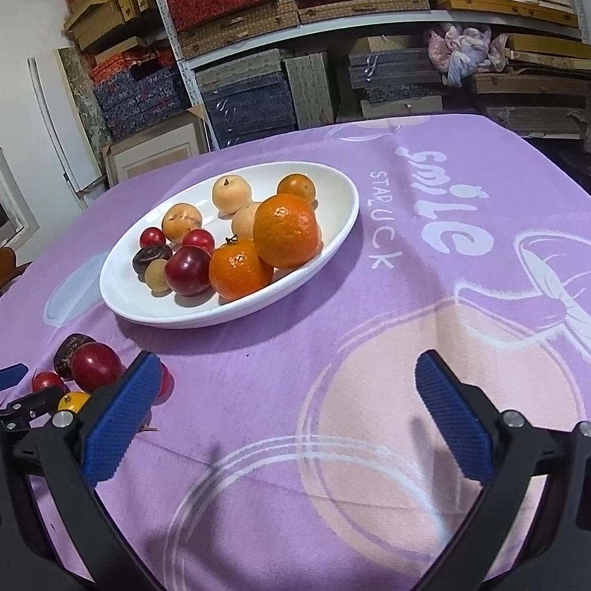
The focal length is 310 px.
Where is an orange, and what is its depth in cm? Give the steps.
Location: (285, 228)
Edge pixels: (275, 195), (295, 267)
Apparent size = sqrt((295 - 275)^2 + (267 - 195)^2) = 75 px
Physical size: about 4.7 cm
Depth = focal length * physical size / apparent size = 310 * 4.7 / 75 = 19.4 cm
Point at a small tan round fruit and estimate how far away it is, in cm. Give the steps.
Location: (232, 193)
Edge pixels: (214, 203), (247, 183)
Apparent size = sqrt((247 - 214)^2 + (203 - 183)^2) = 39 px
Physical size: about 4.3 cm
Depth = focal length * physical size / apparent size = 310 * 4.3 / 39 = 34.2 cm
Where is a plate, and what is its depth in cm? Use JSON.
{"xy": [128, 298], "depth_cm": 25.3}
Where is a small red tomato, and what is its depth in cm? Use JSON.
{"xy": [151, 237], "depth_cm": 30.7}
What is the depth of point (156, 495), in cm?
12.8
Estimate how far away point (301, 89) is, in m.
1.18
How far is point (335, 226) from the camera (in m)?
0.26
